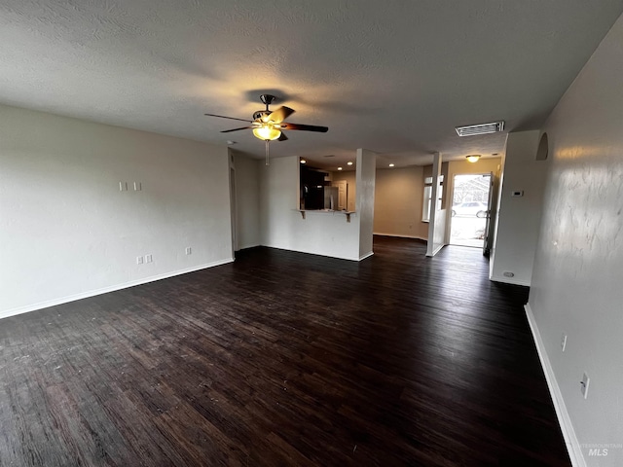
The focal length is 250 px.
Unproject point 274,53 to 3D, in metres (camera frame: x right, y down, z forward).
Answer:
(-0.28, -1.34, 1.86)

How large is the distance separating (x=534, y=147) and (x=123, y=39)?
202 inches

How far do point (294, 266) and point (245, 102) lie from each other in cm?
334

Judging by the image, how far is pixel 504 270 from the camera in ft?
13.9

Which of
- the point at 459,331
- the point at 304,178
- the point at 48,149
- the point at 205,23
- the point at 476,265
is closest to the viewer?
the point at 205,23

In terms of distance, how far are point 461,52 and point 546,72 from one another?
0.89m

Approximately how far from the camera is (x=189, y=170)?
473 cm

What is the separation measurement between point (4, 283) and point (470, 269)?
7.14m

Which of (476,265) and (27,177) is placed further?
(476,265)

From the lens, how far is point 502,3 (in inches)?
53.1

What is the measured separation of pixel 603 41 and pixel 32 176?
5.59 m

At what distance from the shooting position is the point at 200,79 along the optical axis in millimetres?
2271

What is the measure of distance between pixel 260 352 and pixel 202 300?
162cm

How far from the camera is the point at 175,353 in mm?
2338

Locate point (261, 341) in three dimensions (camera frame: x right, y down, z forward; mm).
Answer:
(-505, 1094, 2525)

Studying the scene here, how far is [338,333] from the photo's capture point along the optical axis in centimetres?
268

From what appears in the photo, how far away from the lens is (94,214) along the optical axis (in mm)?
3656

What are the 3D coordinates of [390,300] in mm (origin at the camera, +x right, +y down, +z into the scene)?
(1122, 943, 3545)

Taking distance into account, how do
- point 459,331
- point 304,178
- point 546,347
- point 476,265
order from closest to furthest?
point 546,347
point 459,331
point 476,265
point 304,178

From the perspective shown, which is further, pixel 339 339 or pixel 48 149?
pixel 48 149

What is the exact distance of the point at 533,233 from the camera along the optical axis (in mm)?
3896

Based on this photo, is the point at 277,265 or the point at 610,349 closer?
the point at 610,349

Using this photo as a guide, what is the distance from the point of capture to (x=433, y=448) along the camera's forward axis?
1.46 meters
